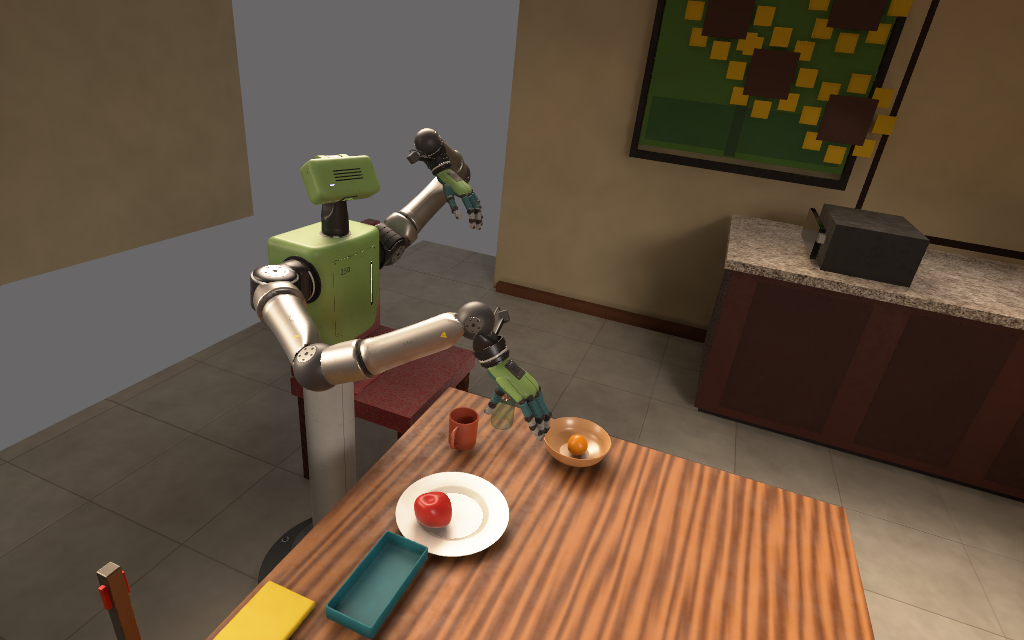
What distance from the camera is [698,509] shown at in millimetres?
1498

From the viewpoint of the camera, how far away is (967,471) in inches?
112.33

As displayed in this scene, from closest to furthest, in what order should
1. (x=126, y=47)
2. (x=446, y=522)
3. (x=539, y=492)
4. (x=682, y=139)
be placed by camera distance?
1. (x=446, y=522)
2. (x=539, y=492)
3. (x=682, y=139)
4. (x=126, y=47)

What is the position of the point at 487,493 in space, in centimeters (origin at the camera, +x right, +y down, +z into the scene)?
(-6.4, 45.1, 144.8)

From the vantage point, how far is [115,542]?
2.11 m

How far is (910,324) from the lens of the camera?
269.5 cm

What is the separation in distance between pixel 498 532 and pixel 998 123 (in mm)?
3694

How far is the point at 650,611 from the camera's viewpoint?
120.2 centimetres

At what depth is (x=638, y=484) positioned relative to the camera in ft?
5.13

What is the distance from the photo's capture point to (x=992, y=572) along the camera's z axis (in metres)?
2.41

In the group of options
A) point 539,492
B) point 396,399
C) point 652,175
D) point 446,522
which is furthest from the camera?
point 652,175

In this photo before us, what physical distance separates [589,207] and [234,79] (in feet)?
11.99

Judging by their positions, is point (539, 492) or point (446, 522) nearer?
point (446, 522)

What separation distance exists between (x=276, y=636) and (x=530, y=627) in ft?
1.62

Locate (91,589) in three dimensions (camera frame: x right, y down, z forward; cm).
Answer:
(-145.6, 93.3, 192.7)

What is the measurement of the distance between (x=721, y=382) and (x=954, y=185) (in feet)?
6.12

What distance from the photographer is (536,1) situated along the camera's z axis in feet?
12.40

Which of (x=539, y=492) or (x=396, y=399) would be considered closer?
(x=539, y=492)

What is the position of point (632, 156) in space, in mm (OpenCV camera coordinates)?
(826, -1120, 3814)

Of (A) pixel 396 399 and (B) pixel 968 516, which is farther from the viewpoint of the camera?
(B) pixel 968 516

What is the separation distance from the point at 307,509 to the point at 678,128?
3.12 metres

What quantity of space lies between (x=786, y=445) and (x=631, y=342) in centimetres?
128.2

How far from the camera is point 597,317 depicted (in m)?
4.40
